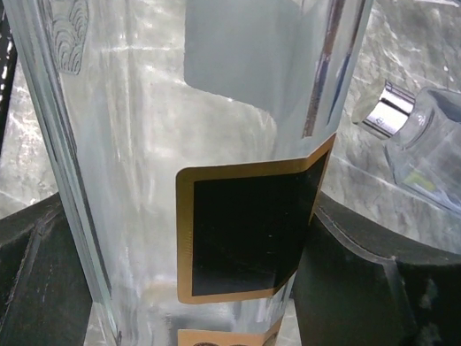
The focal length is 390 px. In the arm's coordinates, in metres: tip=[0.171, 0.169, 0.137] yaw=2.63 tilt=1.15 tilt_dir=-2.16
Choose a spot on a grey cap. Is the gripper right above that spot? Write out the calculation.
Grey cap: pixel (383, 107)
Where the gripper would land: (194, 180)
Offset right in the image ≈ 0.118 m
Offset up in the image ≈ 0.054 m
Image right, in the arm's axes = (cos(yaw), sin(yaw)) = (cos(2.63), sin(2.63)) = (-0.872, 0.490)
Image up, in the arm's axes = (-sin(yaw), cos(yaw)) = (-0.490, -0.872)
Move = offset right × image right + offset up × image up = 0.118 × (-0.872, 0.490) + 0.054 × (-0.490, -0.872) = (-0.129, 0.011) m
Goal = tip + move = (0.171, 0.169) + (-0.129, 0.011) = (0.042, 0.180) m
Length of the move = √((-0.129)² + 0.011²) = 0.129 m
Lined up (within 0.02 m)? 0.129 ≥ 0.02, so no
